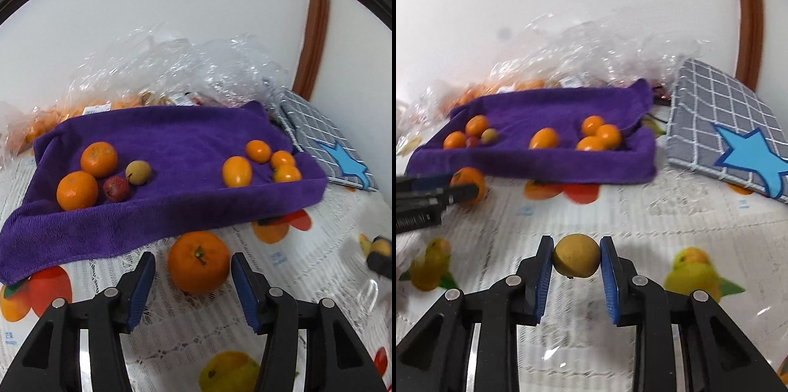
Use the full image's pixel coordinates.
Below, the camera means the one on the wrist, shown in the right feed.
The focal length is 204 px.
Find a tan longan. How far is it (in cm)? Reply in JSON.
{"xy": [576, 255], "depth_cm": 10.4}
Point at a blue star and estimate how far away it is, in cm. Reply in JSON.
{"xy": [734, 131], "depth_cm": 24.0}
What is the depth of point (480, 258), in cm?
16.6
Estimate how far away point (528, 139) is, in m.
0.289
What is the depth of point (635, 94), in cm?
31.1
